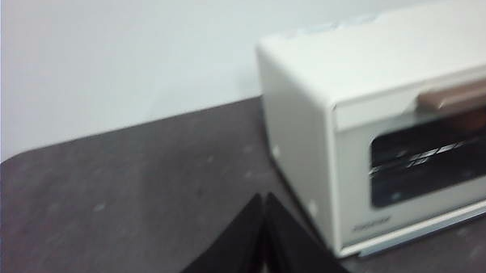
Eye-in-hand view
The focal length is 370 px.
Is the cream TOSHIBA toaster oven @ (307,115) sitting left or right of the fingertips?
Right

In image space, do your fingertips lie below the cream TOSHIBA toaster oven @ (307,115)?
Yes

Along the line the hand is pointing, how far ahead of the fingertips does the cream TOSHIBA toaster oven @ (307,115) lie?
19.7cm

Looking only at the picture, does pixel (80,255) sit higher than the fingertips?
No

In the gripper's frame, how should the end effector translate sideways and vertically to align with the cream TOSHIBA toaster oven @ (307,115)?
Right by 3.7cm, down by 4.2cm

